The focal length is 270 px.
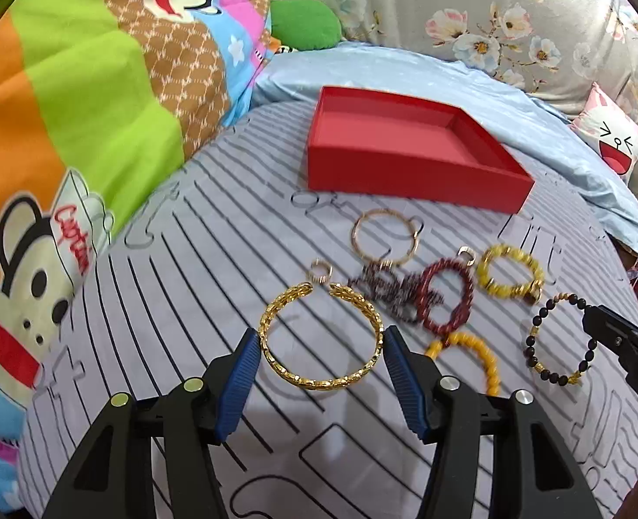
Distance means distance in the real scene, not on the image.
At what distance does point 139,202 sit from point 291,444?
26.8cm

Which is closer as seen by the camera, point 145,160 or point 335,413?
point 335,413

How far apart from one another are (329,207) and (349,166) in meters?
0.04

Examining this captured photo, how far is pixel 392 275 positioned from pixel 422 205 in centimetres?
9.5

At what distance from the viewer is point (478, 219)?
0.775 ft

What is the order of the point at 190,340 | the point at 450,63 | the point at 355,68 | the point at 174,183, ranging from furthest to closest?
the point at 450,63 > the point at 355,68 > the point at 174,183 > the point at 190,340

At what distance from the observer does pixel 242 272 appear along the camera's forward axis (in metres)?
0.19

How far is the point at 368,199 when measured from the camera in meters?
0.25

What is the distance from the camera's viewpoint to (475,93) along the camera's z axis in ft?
1.80

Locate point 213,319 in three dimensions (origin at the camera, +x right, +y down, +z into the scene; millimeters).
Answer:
(-69, 39, 163)

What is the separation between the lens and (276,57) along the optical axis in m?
0.64

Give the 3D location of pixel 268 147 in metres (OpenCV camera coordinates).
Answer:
(-0.062, -0.138, 0.307)

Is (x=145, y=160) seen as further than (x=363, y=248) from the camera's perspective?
Yes

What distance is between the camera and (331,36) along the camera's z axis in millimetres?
791

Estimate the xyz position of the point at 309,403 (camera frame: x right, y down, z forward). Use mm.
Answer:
(-5, 79, 133)

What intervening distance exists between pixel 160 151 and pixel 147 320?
20.2cm

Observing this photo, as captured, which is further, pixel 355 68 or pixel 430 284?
pixel 355 68

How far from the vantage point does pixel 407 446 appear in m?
0.12

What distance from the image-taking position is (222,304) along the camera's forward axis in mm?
170

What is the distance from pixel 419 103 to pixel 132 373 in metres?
0.50

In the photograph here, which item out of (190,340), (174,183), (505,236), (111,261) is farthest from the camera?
(174,183)

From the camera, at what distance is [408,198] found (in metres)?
0.25

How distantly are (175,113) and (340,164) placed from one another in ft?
0.73
